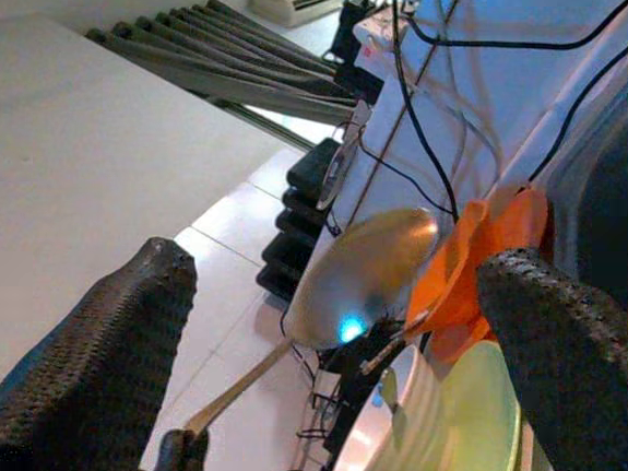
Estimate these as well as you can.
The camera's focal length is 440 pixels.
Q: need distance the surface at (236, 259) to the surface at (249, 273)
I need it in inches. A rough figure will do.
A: roughly 2 inches
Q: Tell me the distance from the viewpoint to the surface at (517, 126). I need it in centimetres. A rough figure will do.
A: roughly 55 centimetres
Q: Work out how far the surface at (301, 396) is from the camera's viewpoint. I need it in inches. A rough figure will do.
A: roughly 36 inches
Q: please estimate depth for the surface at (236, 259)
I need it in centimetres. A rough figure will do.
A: roughly 110 centimetres
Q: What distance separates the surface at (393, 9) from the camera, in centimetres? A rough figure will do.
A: roughly 53 centimetres
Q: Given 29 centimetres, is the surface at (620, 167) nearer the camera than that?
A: no
